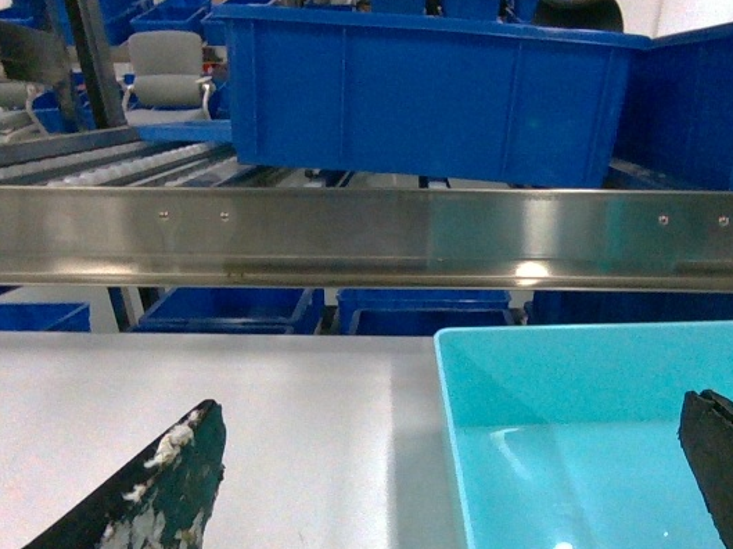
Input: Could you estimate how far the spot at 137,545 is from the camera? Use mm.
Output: Close to 74 millimeters.
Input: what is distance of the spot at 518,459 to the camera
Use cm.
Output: About 44.3 centimeters from the camera.
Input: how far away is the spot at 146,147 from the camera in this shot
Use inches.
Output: 41.2 inches or so.
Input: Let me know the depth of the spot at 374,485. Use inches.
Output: Roughly 17.1 inches.
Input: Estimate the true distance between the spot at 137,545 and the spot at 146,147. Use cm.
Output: Approximately 107.0 centimeters.
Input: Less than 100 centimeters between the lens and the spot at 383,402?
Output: yes
